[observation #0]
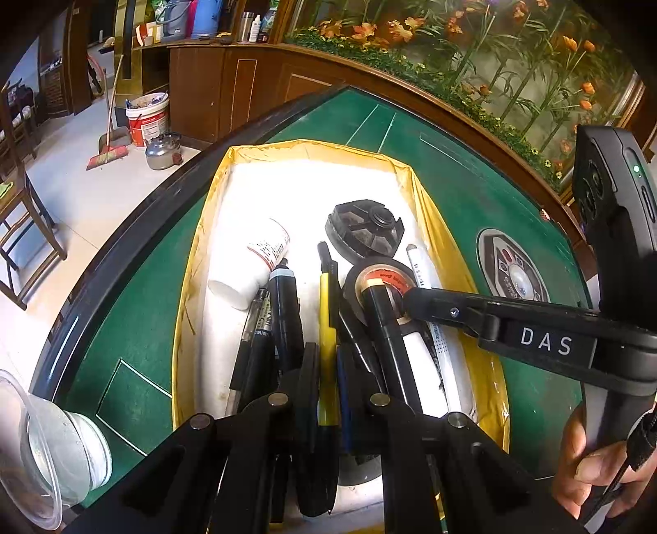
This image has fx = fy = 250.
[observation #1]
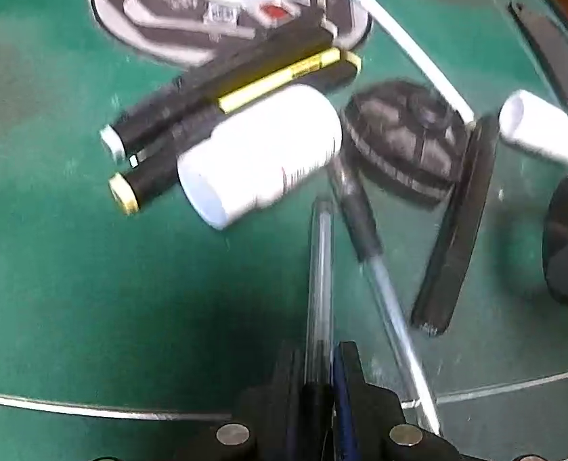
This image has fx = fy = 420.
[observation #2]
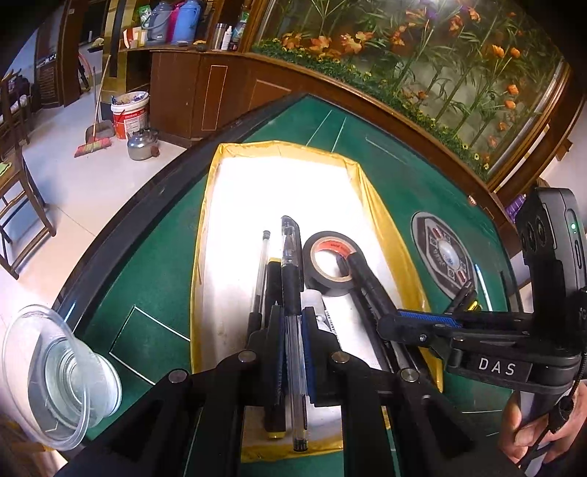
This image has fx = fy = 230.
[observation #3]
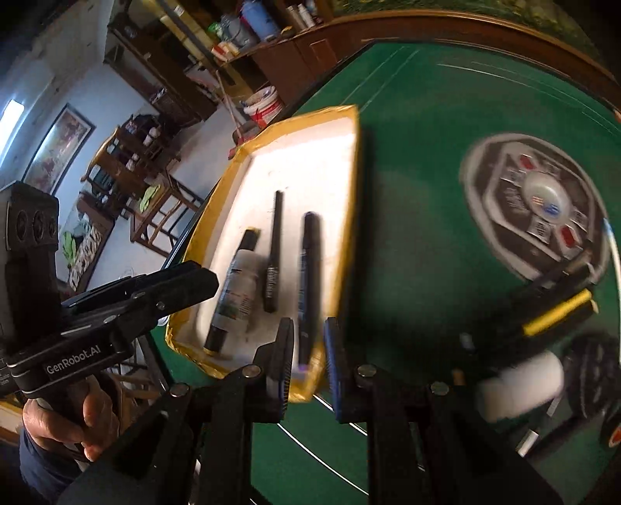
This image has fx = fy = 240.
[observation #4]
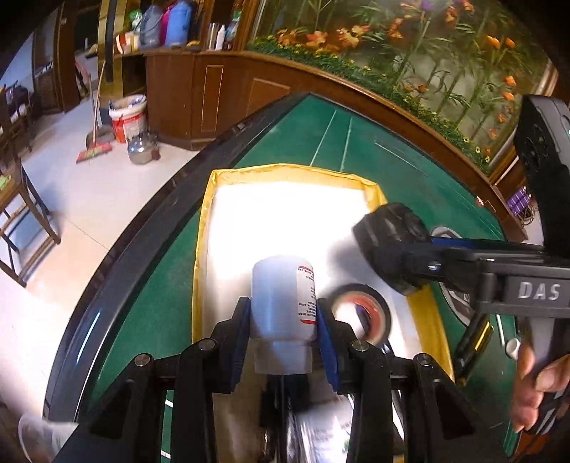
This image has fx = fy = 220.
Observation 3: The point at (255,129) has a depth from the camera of 191 centimeters.
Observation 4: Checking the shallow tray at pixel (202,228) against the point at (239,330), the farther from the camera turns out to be the shallow tray at pixel (202,228).
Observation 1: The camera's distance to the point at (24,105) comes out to 17 centimeters.
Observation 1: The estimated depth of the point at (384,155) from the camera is 18 centimeters.
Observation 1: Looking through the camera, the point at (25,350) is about 13 centimeters away.
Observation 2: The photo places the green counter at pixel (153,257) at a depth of 17 centimeters.
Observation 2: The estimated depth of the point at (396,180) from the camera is 40 centimeters.
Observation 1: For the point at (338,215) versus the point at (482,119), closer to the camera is the point at (338,215).
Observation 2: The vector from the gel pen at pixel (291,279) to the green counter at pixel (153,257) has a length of 13 centimeters.
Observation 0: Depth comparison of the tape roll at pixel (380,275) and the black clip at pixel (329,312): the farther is the tape roll.
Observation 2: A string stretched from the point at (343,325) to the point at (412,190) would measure 36 centimeters.
